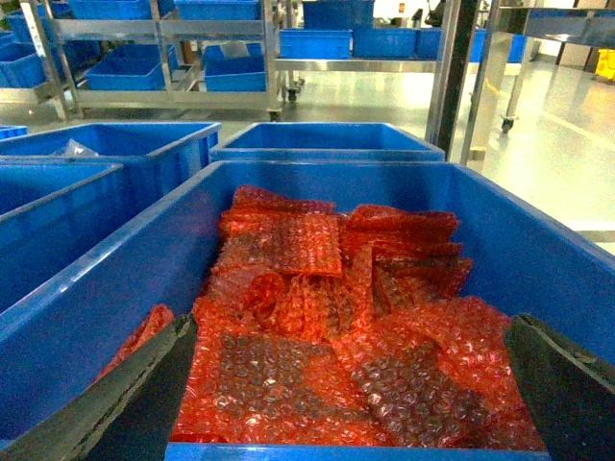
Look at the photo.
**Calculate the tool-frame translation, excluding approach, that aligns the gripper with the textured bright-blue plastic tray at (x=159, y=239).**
0.146 metres left, 0.096 metres down.

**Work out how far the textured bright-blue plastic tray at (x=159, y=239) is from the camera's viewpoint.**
0.330 metres.

